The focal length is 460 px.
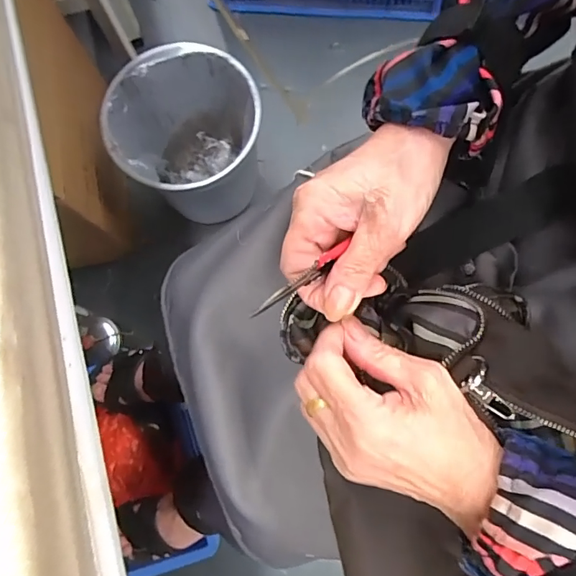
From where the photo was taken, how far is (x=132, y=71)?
0.724m

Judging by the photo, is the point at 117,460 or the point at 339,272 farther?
the point at 117,460

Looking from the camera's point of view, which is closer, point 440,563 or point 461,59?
point 461,59

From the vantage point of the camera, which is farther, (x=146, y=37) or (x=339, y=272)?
(x=146, y=37)

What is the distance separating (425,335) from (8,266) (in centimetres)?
23.9

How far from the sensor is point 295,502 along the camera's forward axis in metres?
0.349

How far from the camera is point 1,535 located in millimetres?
213

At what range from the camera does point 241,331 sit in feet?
1.163

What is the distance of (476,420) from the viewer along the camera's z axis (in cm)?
22.4

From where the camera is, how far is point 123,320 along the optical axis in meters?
0.956

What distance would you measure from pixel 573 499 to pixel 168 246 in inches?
34.47

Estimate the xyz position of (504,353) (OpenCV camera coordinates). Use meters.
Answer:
(0.117, 0.036, 0.250)

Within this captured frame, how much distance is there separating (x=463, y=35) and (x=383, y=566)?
303 mm

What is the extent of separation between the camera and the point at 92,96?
818 mm

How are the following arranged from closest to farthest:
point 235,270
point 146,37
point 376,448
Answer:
1. point 376,448
2. point 235,270
3. point 146,37

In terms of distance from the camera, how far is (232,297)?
0.353 meters

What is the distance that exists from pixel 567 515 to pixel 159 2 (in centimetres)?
111.8

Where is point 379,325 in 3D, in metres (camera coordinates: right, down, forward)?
(0.055, 0.022, 0.279)

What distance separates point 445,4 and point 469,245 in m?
0.146

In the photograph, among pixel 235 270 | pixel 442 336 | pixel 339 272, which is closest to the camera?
pixel 339 272

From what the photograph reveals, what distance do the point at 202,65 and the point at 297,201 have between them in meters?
0.621

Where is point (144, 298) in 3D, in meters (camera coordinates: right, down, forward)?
(-0.301, 0.021, 0.966)

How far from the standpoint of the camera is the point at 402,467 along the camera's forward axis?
212 millimetres
